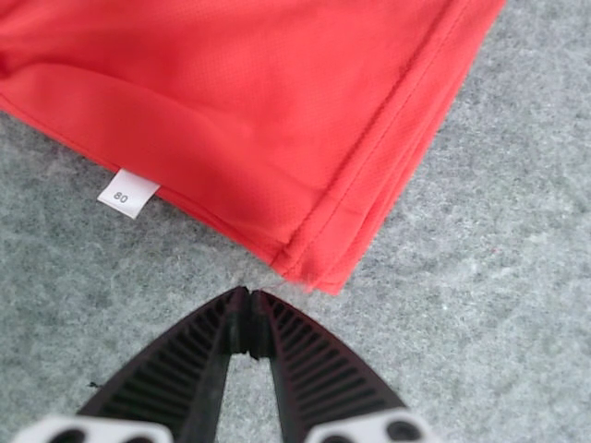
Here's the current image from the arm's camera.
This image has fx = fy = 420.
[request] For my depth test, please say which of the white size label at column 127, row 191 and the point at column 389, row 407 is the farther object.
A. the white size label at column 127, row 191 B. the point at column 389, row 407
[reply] A.
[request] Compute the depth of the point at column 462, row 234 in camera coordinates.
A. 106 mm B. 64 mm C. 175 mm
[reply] C.
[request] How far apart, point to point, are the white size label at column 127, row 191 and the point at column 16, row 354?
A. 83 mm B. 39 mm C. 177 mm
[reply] A.
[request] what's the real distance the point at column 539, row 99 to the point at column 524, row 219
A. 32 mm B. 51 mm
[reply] B.
